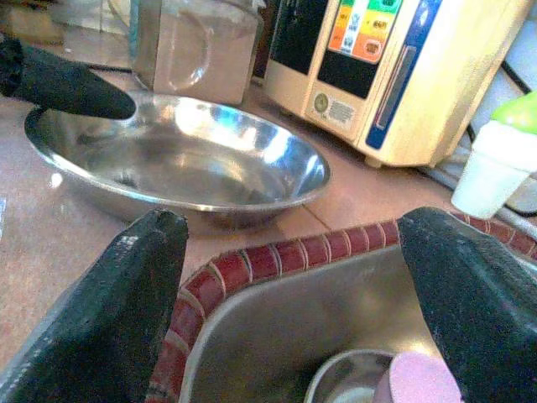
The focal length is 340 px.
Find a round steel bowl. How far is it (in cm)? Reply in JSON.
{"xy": [215, 164], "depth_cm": 25.7}
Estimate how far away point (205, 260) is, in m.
0.17
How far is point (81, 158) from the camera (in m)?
0.21
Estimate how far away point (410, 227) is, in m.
0.10
